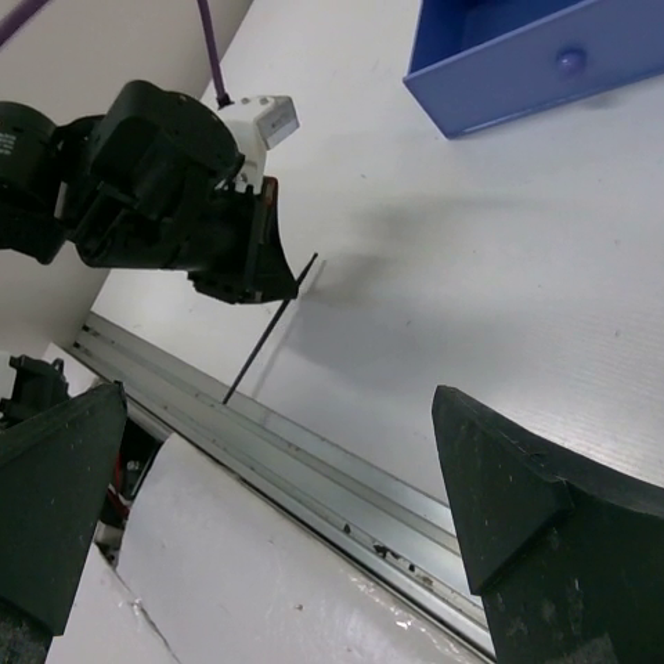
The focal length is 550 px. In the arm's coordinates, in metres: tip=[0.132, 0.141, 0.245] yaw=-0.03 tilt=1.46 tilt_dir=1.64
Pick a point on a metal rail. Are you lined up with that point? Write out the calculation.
Metal rail: at (388, 526)
Going straight down, the gripper lands at: (561, 528)
Offset right in the picture ~ -0.117 m
Offset up in the picture ~ 0.019 m
Picture right, in the arm's axes = (cos(yaw), sin(yaw)) = (cos(-0.03), sin(-0.03)) = (1.000, -0.030)
Picture up, in the arm's axes = (-sin(yaw), cos(yaw)) = (0.030, 1.000)
Move = offset right * picture right + offset up * picture up = -0.117 * (1.000, -0.030) + 0.019 * (0.030, 1.000) = (-0.116, 0.023) m
Target = tip + move = (0.132, 0.141) + (-0.116, 0.023) = (0.016, 0.164) m
Length of the move = sqrt((-0.116)**2 + 0.023**2) = 0.118 m
Lined up (within 0.02 m)? 0.118 >= 0.02, so no
